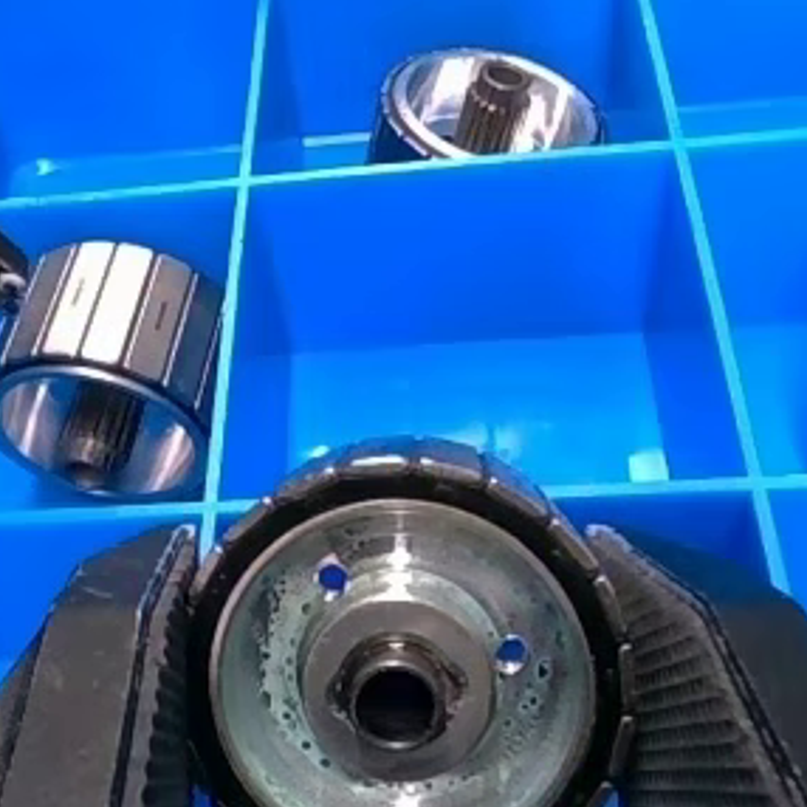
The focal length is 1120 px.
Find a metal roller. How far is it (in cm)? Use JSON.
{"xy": [100, 368], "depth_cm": 13.6}
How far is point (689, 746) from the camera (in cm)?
7.7
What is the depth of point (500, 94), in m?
0.157
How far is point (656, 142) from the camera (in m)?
0.138
